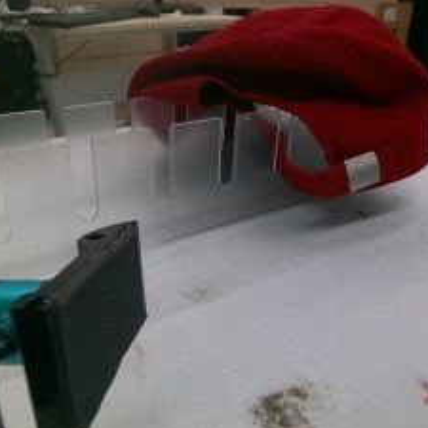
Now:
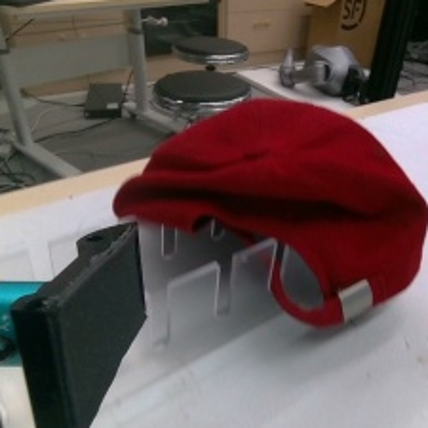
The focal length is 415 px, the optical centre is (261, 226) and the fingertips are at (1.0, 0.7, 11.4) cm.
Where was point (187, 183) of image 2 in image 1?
[196, 59]
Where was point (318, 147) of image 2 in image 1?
[325, 24]
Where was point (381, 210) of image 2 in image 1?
[388, 86]
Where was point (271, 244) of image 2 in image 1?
[276, 117]
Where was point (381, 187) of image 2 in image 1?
[387, 61]
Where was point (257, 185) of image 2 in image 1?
[262, 52]
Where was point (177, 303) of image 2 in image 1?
[181, 170]
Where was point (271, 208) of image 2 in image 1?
[277, 82]
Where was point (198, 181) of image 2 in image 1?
[206, 55]
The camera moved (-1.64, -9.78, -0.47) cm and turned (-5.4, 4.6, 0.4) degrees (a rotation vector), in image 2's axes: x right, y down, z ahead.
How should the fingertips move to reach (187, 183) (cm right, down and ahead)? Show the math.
Match in image 1: (196, 59)
Lens distortion: small
With the camera's turn undone = (196, 59) rotated by (5.4, -4.6, -0.4) degrees = (156, 9)
Disparity in y = 9 - 183 = -174 px
Pixels from centre = 9 - 226 = -217 px
Depth = (focal length * move down - pixels from centre * move ahead) / disparity = (415 * (-9.78) - (-217) * (-0.47)) / (-174) = (-4058.7 - 101.99) / (-174) = -4160.69 / (-174) = 23.9 cm
Right of the camera = (x - centre x) * depth / focal length = (187 - 261) * 23.9 / 415 = -4.3 cm
Down from the camera = (y - centre y) * depth / focal length = (183 - 226) * 23.9 / 415 = -2.5 cm
From the fingertips = (right, down, depth) - fingertips = (-4.3, -2.5, 23.9) - (1.0, 0.7, 11.4) = (-5.3, -3.2, 12.5) cm
Would closing now pinch that exact spot? no
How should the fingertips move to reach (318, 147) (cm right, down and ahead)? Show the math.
Match in image 1: (325, 24)
Lens distortion: small
With the camera's turn undone = (325, 24) rotated by (5.4, -4.6, -0.4) degrees = (292, -25)
Disparity in y = -25 - 147 = -172 px
Pixels from centre = -25 - 226 = -251 px
Depth = (focal length * move down - pixels from centre * move ahead) / disparity = (415 * (-9.78) - (-251) * (-0.47)) / (-172) = (-4058.7 - 117.97) / (-172) = -4176.67 / (-172) = 24.3 cm
Right of the camera = (x - centre x) * depth / focal length = (318 - 261) * 24.3 / 415 = 3.3 cm
Down from the camera = (y - centre y) * depth / focal length = (147 - 226) * 24.3 / 415 = -4.6 cm
From the fingertips = (right, down, depth) - fingertips = (3.3, -4.6, 24.3) - (1.0, 0.7, 11.4) = (2.3, -5.3, 12.9) cm
Would closing now pinch that exact spot? no
